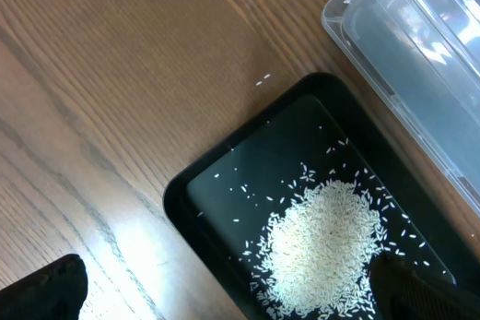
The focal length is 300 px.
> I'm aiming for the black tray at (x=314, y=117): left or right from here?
right
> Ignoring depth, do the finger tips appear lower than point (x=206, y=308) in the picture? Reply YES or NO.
NO
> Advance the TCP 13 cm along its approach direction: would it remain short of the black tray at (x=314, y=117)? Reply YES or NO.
YES
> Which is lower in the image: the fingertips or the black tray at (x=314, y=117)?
the fingertips
